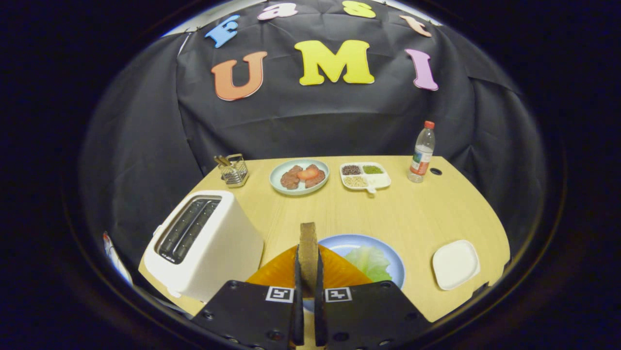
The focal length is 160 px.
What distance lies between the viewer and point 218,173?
0.613m

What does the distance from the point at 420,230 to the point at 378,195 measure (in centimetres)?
17.5

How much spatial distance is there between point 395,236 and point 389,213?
8.4 centimetres

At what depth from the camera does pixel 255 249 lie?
0.795 ft

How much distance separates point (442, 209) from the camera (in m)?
0.334

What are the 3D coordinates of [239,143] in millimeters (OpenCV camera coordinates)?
(-405, -217, 748)

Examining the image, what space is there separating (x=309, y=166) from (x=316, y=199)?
0.575 ft

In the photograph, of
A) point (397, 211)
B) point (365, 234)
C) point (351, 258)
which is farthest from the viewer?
point (397, 211)

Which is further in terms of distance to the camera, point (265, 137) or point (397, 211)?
point (265, 137)

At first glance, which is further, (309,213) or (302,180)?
(302,180)

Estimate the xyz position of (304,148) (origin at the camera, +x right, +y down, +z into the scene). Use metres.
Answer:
(-0.050, -0.178, 0.770)

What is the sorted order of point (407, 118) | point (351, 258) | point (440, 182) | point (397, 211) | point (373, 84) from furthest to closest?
point (407, 118)
point (373, 84)
point (440, 182)
point (397, 211)
point (351, 258)

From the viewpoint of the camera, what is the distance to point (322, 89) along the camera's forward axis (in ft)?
2.019

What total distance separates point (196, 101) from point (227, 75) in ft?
0.811

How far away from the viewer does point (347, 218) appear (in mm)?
360

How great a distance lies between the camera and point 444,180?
452 millimetres

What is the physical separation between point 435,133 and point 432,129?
0.485 metres

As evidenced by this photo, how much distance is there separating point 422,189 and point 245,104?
0.871 m

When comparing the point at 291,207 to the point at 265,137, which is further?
the point at 265,137

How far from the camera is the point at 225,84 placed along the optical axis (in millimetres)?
561

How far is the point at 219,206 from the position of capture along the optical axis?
0.182 m

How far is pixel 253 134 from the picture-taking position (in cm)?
72.7

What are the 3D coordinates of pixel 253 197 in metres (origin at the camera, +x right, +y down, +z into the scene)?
(-0.190, 0.066, 0.454)
